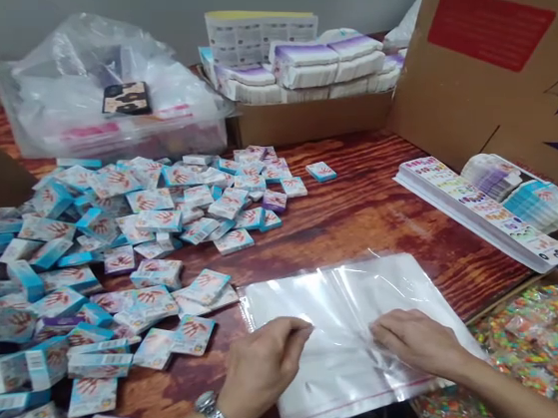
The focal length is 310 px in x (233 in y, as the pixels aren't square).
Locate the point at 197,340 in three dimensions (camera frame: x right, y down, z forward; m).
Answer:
(-0.104, 0.222, 0.387)

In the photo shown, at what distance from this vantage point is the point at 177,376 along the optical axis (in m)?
0.373

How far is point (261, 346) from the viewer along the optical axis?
267 millimetres

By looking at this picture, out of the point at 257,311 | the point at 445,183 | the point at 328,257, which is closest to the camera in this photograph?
the point at 257,311

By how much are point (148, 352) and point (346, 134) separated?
713 mm

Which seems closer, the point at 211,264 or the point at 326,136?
the point at 211,264

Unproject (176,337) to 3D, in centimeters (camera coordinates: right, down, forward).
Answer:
(-12.8, 21.5, 38.7)

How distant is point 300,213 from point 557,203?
44.2 cm

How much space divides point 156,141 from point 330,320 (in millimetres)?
509

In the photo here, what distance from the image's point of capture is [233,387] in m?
0.258

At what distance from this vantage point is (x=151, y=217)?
493 millimetres

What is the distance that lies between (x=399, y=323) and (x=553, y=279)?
37.4 cm

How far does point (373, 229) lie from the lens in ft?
1.808

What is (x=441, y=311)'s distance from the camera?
40.4cm

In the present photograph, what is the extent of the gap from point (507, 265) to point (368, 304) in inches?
11.01

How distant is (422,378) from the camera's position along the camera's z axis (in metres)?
0.335

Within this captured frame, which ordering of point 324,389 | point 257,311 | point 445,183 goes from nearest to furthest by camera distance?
point 324,389, point 257,311, point 445,183

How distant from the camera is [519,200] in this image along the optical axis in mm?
518

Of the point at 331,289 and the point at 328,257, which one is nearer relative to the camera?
the point at 331,289

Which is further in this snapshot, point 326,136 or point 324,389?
point 326,136

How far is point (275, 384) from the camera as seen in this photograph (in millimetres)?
257

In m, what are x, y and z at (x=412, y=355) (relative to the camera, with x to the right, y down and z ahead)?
(0.145, 0.211, 0.300)

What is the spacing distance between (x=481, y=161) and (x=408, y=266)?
30.4cm
